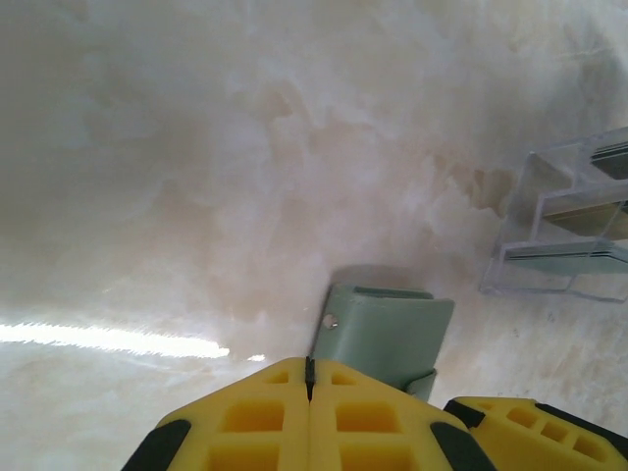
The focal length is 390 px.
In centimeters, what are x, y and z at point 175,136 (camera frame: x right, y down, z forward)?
(-4.3, -3.3, 12.6)

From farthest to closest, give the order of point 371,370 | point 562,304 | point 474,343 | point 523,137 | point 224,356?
point 562,304
point 474,343
point 523,137
point 371,370
point 224,356

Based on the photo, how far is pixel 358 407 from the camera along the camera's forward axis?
0.07m

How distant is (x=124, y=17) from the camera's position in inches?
4.32

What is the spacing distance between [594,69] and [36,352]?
340mm

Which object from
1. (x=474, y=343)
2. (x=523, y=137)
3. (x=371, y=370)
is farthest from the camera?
(x=474, y=343)

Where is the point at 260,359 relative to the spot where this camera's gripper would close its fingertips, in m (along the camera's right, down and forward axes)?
(-0.021, 0.018, 0.074)

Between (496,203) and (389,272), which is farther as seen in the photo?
(496,203)

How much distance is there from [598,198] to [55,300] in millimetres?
267

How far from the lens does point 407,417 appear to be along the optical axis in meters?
0.07

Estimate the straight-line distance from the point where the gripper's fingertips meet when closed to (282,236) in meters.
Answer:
0.07

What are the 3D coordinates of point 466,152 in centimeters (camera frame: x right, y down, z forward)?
(8.5, -4.6, 20.6)

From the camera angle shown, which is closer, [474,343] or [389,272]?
[389,272]

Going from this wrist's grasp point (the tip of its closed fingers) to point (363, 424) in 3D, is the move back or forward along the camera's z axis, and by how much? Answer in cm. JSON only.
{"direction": "back", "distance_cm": 2.1}

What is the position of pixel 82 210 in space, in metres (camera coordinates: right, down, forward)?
(-0.068, -0.009, 0.117)

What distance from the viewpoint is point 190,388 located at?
152mm

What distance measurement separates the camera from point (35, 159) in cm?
10.7

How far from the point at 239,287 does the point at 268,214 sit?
0.101 feet

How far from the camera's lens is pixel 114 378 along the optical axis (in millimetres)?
135

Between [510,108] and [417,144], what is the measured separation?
0.08 m

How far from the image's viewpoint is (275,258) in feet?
0.52

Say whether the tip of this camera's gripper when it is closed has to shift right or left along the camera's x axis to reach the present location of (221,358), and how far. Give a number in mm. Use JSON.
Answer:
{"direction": "left", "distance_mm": 36}

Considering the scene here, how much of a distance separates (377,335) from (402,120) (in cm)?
9.9

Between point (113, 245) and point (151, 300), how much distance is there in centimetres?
2.4

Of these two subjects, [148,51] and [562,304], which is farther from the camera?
[562,304]

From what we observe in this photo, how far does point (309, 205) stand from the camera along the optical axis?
16.1 centimetres

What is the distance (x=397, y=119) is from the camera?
17.4 centimetres
